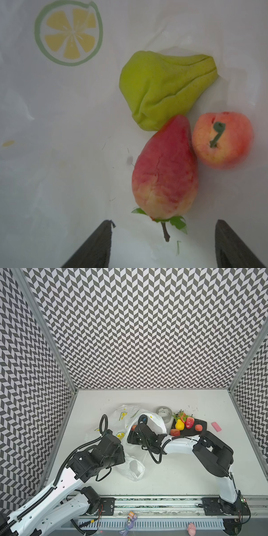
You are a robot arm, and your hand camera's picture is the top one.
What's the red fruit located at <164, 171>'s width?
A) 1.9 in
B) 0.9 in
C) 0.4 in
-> A
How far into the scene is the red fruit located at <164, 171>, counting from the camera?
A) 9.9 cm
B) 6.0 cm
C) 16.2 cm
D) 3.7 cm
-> A
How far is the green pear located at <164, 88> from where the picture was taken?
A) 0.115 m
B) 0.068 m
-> A
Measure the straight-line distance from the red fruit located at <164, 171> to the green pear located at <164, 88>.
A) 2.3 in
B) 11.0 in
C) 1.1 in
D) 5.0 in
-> A
